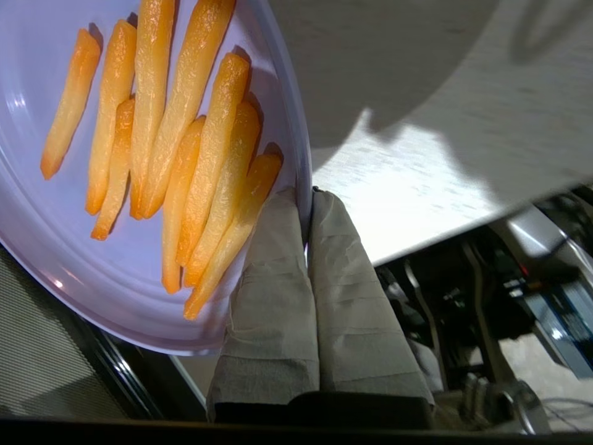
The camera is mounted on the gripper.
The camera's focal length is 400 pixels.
Which one is more distant from the lens: the spot at pixel (427,193) or the spot at pixel (215,137)? Answer in a sentence.
The spot at pixel (427,193) is the farther one.

Depth-wise, the spot at pixel (401,18) or the spot at pixel (267,125): which comes first? Tell me briefly.
the spot at pixel (267,125)

How far into the scene is the spot at pixel (577,146), counting from the camera? Tell me briefly.
About 17 cm from the camera.

From the camera, how far is the spot at pixel (99,312)? Tell me briefly.
Close to 19 cm.

From this vantage point, how far off is the spot at pixel (91,34)? Tell me briefly.
15 cm from the camera.

Tell me how far it is between the spot at pixel (215,137) and the spot at pixel (267,125). Tell me briefly.
Close to 2 cm.

How far would I have to move to get from the spot at pixel (99,312) to the spot at pixel (427,193) in a straight line? Tell me briefly.
18 cm or so.

Straight-line distance, the spot at pixel (577,146) to the spot at pixel (401,18)? Answer in a sentence.
That's roughly 9 cm.

